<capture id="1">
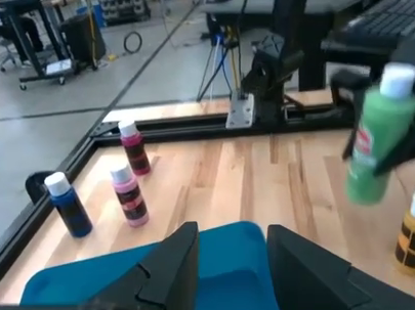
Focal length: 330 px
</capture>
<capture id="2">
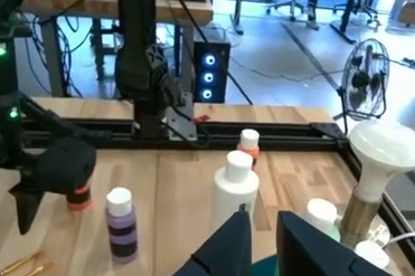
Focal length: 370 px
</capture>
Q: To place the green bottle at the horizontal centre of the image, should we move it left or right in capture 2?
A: Left
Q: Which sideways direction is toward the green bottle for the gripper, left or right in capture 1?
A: Right
